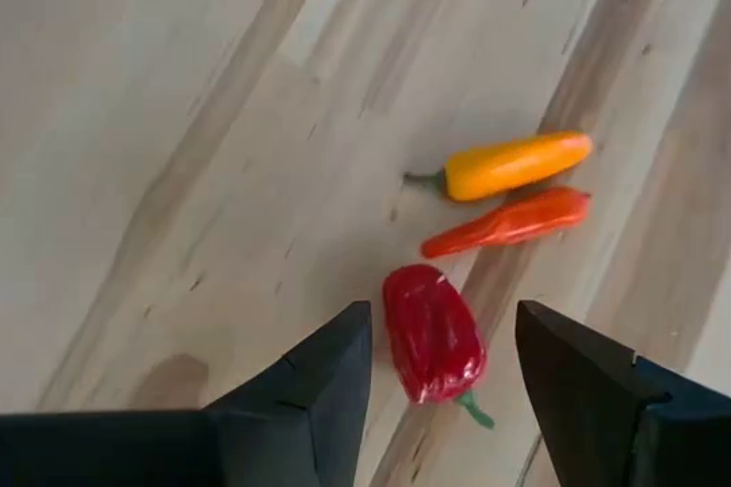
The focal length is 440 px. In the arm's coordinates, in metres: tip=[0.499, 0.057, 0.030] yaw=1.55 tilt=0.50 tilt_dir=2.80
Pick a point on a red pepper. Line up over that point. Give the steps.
Red pepper: pixel (432, 333)
Going straight down, the gripper lands at: (438, 316)
Gap right in the image ≈ -0.002 m
Gap up in the image ≈ -0.004 m
Image right, in the arm's axes = (cos(yaw), sin(yaw)) = (cos(1.55), sin(1.55)) = (0.021, 1.000)
Image up, in the arm's axes = (-sin(yaw), cos(yaw)) = (-1.000, 0.021)
Move = gap right × image right + gap up × image up = -0.002 × (0.021, 1.000) + (-0.004) × (-1.000, 0.021) = (0.004, -0.002) m
Goal = tip + move = (0.499, 0.057) + (0.004, -0.002) = (0.503, 0.055) m
Length of the move = √(0.004² + (-0.002)²) = 0.004 m
Lined up already (within 0.02 m)? 0.004 < 0.02, so yes
